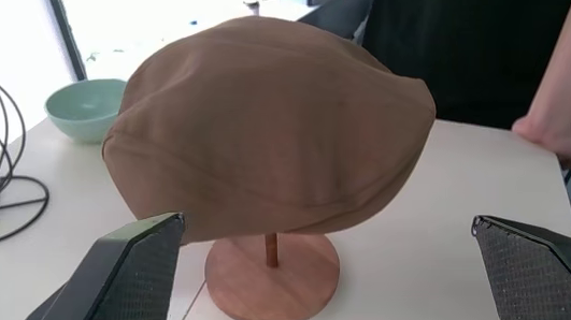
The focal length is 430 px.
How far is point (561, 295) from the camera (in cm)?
7.2
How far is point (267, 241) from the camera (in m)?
0.41
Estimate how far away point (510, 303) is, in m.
0.09
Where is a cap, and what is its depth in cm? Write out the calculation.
Position in the image: (270, 130)
Edge pixels: (106, 136), (435, 115)
Apparent size = sqrt((435 - 106)**2 + (136 - 115)**2) = 330 px
Real size ~ 20.7 cm
Distance = focal length * real size / apparent size = 430 * 20.7 / 330 = 27.0 cm
